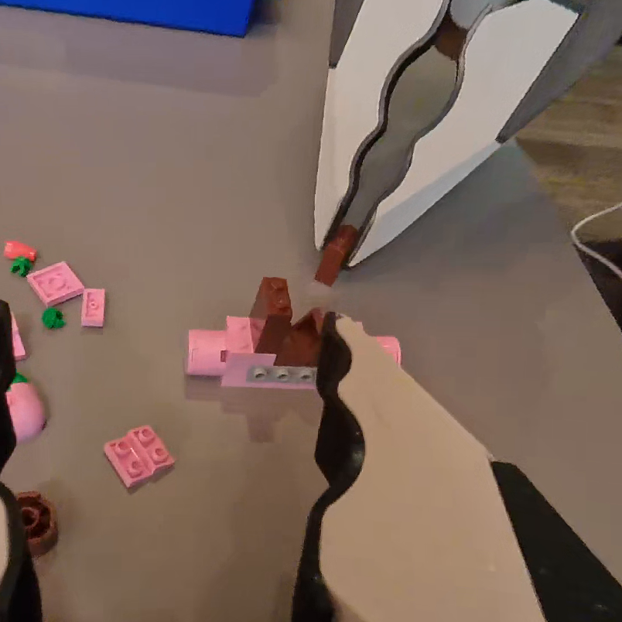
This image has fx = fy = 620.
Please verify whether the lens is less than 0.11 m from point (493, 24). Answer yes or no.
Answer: No.
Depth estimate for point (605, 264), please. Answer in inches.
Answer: 14.5 in.
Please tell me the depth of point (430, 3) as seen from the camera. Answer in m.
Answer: 0.229 m.
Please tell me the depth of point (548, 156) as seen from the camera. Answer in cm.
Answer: 186.2 cm.
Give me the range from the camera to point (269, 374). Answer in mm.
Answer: 216 mm.
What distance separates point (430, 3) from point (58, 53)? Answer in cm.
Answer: 21.4 cm.
